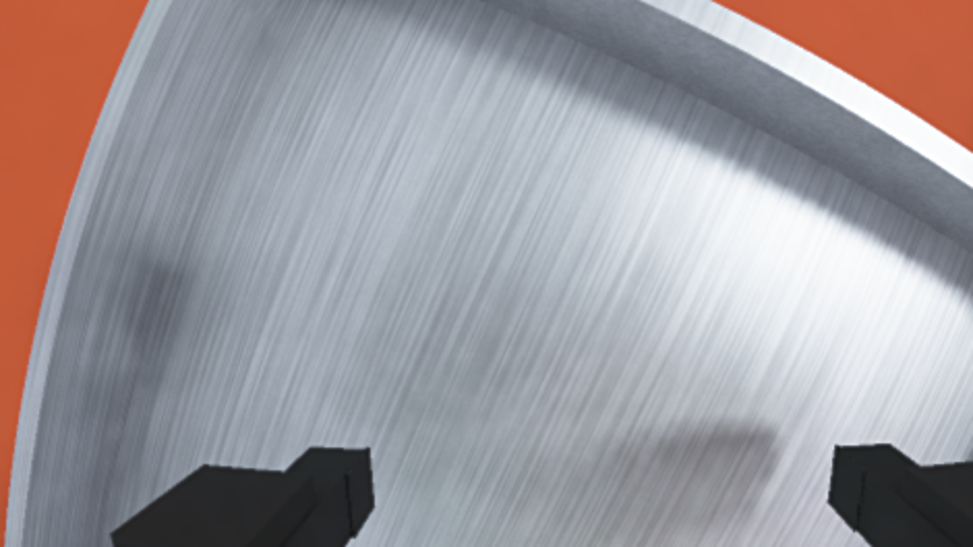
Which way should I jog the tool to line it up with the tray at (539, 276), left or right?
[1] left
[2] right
1
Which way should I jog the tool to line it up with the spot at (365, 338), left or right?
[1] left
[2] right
1
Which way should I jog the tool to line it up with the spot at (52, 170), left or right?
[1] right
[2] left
2
